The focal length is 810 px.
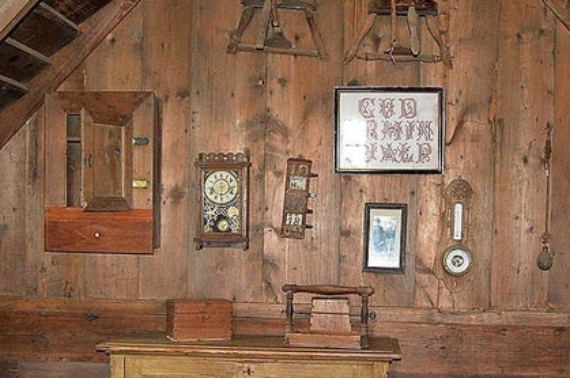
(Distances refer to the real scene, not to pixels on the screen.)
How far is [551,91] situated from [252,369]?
5.68 ft

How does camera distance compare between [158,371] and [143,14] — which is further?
[143,14]

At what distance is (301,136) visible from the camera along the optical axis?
355cm

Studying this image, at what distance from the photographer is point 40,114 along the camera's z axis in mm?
3659

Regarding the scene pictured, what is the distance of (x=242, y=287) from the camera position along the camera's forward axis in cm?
354

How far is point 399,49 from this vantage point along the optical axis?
3426 mm

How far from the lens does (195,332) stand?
313cm

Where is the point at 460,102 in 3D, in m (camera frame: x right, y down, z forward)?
(0.76, -0.37, 3.49)

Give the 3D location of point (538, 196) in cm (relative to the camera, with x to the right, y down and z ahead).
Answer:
(109, 3, 343)

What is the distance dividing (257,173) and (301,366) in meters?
0.96

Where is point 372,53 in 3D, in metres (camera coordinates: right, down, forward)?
(0.38, -0.58, 3.53)

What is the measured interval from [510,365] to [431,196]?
0.81m

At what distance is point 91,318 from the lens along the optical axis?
3.60 m

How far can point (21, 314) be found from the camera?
3.64 m

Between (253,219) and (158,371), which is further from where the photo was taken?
(253,219)

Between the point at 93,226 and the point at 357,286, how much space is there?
116 cm

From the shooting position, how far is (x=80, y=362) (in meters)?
3.59

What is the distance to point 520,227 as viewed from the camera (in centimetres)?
344

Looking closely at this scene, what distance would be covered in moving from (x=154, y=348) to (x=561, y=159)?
6.13ft

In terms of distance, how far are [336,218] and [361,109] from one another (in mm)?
479
